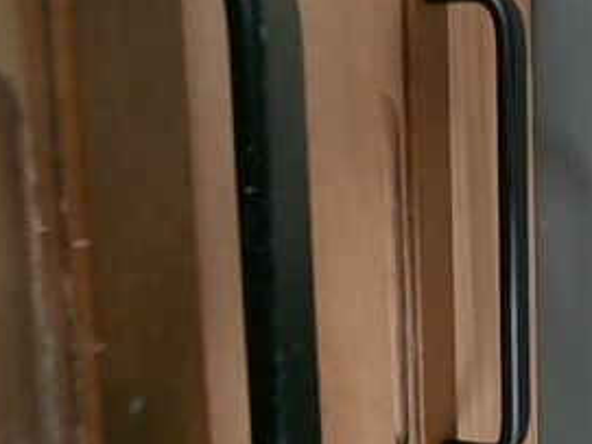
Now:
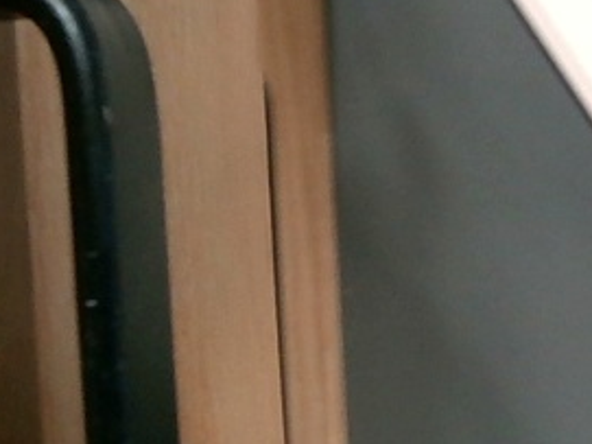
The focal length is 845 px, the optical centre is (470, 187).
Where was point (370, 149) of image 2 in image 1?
[574, 83]
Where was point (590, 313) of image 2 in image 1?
out of view
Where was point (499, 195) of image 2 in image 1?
out of view
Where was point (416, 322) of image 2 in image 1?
out of view
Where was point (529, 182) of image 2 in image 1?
out of view
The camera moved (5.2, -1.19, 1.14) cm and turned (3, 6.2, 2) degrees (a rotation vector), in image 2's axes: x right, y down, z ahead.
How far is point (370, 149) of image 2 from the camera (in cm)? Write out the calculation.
Same point in image 1: (574, 83)
Lens distortion: small
Corrected for the turn = (574, 83) rotated by (-3, -6.2, -2) degrees = (479, 126)
Parallax in x = 479 − 370 = 109 px
Pixels from centre = 479 − 470 = 9 px
Depth = (focal length × move right − pixels from centre × move ahead) ÷ parallax = (845 × 5.2 − 9 × 1.14) ÷ 109 = (4394 − 10.26) ÷ 109 = 4383.74 ÷ 109 = 40.2 cm
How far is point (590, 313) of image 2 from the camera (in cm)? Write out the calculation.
Same point in image 1: out of view, so can't triangulate
Depth by eye ≈ 38.1 cm
